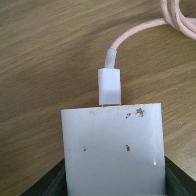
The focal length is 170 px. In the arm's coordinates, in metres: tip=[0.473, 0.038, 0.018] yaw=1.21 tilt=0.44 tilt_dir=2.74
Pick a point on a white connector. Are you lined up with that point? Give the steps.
White connector: pixel (109, 85)
Going straight down, the gripper lands at: (116, 166)
Error right in the image ~ -0.003 m
Error up in the image ~ 0.044 m
Image right, in the arm's axes = (cos(yaw), sin(yaw)) = (cos(1.21), sin(1.21)) = (0.353, 0.936)
Image up, in the arm's axes = (-sin(yaw), cos(yaw)) = (-0.936, 0.353)
Move = error right * image right + error up * image up = -0.003 * (0.353, 0.936) + 0.044 * (-0.936, 0.353) = (-0.042, 0.013) m
Target = tip + move = (0.473, 0.038) + (-0.042, 0.013) = (0.431, 0.051) m
Distance to move = sqrt((-0.042)**2 + 0.013**2) = 0.044 m
Lined up (within 0.02 m)? 0.044 >= 0.02, so no
